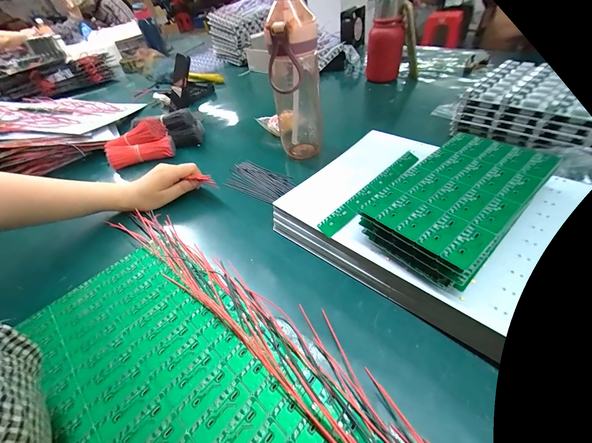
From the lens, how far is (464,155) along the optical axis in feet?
0.938

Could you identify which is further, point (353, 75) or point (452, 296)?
point (353, 75)

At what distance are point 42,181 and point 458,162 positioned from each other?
511 millimetres

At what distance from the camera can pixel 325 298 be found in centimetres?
26.3

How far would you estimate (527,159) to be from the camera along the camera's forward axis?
0.866 feet

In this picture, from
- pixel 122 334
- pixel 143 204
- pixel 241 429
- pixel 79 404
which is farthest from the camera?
pixel 143 204

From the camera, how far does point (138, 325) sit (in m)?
0.261

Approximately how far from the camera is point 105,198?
369 mm

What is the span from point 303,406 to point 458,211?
0.677 feet

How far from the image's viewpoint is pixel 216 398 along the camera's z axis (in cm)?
20.7

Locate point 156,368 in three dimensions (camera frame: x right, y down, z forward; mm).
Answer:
(-124, 130, 228)

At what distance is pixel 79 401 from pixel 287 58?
424mm

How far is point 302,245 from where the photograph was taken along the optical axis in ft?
1.029

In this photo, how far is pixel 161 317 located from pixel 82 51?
2.494 meters

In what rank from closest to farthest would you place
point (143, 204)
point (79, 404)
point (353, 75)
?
point (79, 404) < point (143, 204) < point (353, 75)

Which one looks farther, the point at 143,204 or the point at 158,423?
the point at 143,204

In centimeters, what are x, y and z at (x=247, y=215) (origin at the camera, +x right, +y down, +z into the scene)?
(-7.1, -0.9, 37.9)

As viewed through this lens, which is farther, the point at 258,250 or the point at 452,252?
the point at 258,250

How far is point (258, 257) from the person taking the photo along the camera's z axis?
1.030ft

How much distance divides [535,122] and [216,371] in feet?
1.651

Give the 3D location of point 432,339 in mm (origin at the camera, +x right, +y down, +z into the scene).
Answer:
(119, 103, 225)

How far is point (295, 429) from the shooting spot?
18.7 centimetres

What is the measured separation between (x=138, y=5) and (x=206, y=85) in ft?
2.382
